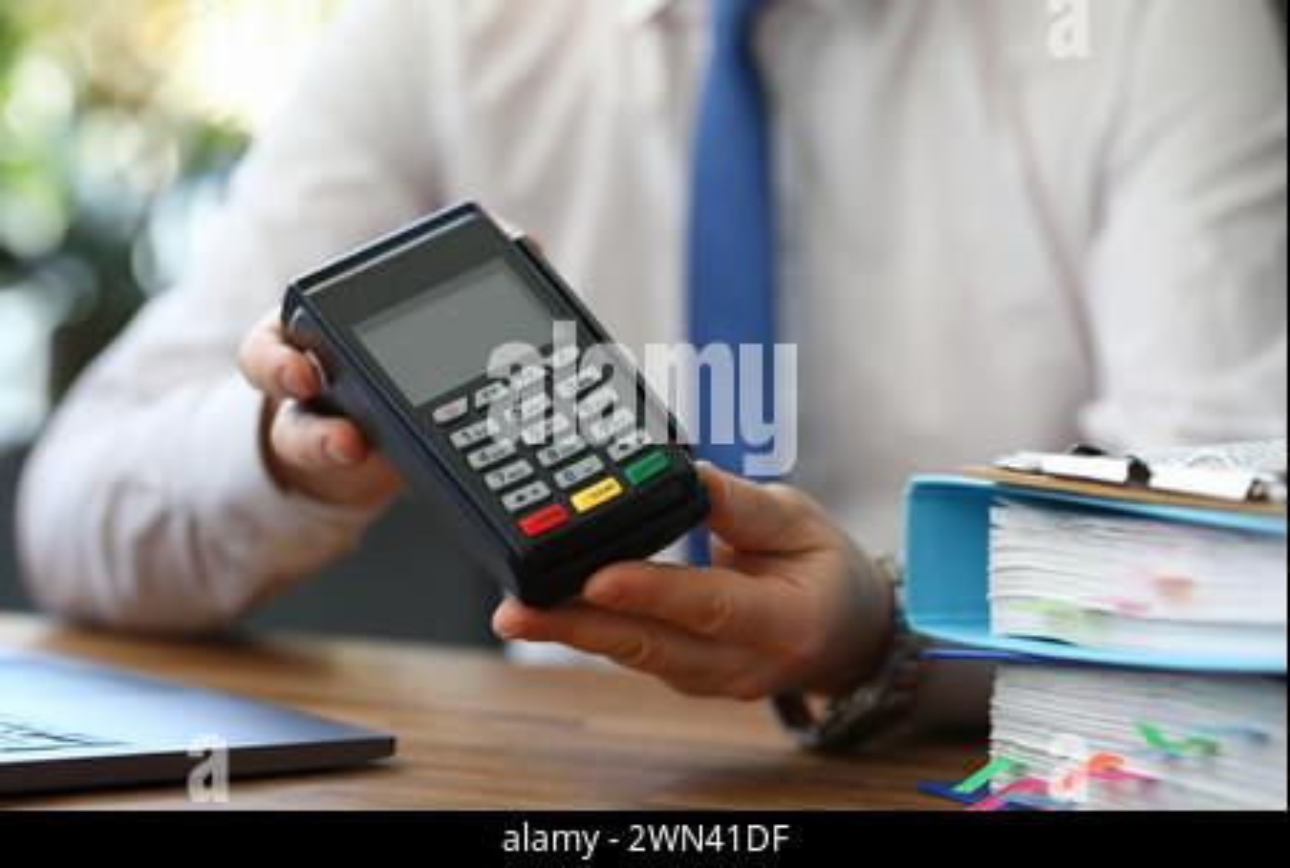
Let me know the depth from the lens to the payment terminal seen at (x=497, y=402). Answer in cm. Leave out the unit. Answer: 99.4
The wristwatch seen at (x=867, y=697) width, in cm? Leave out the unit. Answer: 4.7
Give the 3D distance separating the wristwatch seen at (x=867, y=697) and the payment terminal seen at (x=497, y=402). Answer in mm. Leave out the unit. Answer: 231
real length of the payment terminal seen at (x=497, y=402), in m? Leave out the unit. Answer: 0.149
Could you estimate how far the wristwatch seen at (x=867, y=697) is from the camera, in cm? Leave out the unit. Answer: 113.8
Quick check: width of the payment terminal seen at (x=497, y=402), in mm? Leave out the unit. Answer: 88
